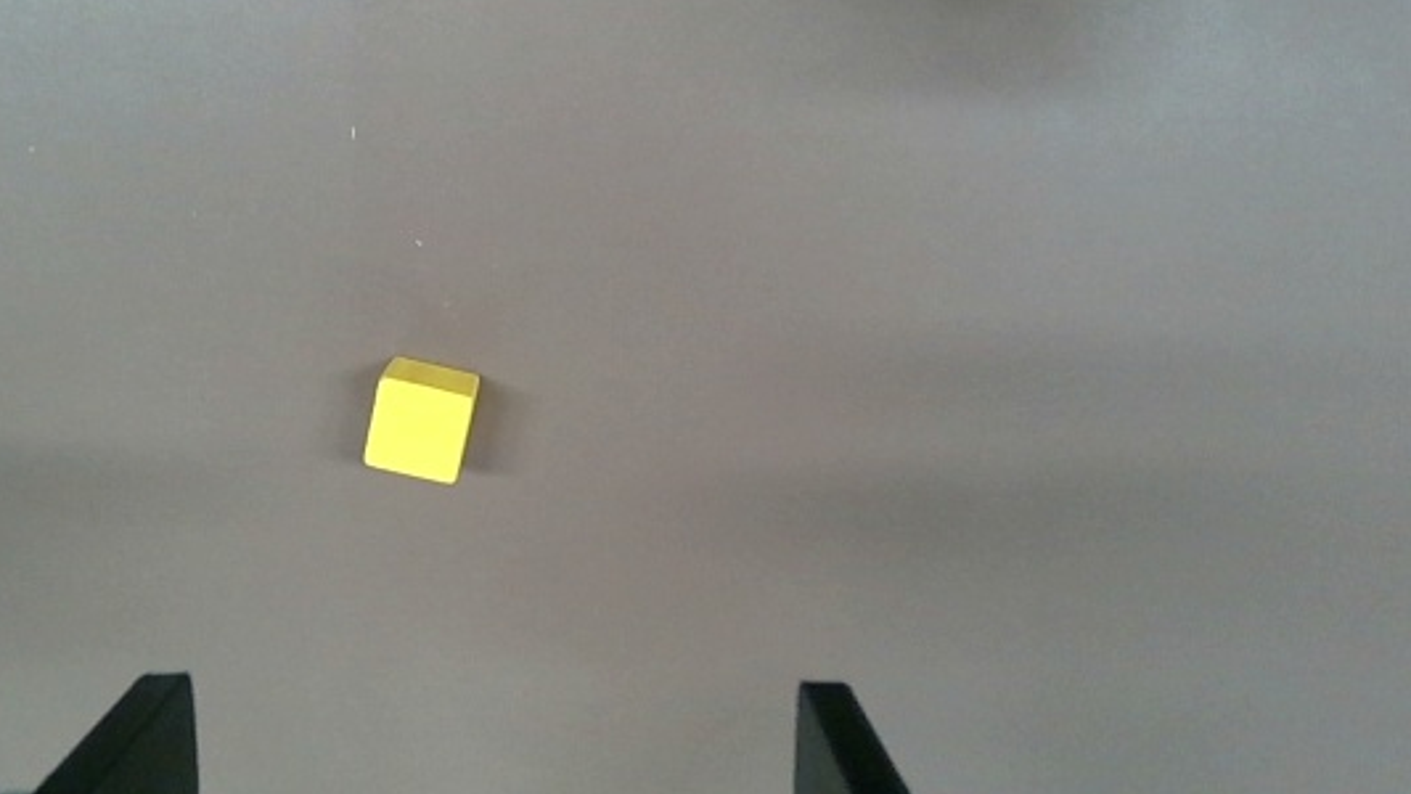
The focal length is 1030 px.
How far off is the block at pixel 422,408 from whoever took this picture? 21.0 inches
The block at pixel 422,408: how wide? 1.9 inches
